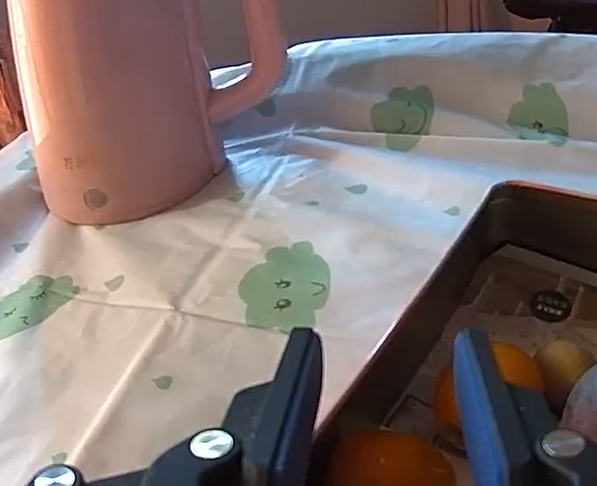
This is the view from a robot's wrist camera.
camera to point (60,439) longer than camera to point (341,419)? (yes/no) Yes.
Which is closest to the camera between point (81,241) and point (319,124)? point (81,241)
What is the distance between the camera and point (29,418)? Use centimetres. 20 centimetres from the camera.
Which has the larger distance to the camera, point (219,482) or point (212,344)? Probably point (212,344).
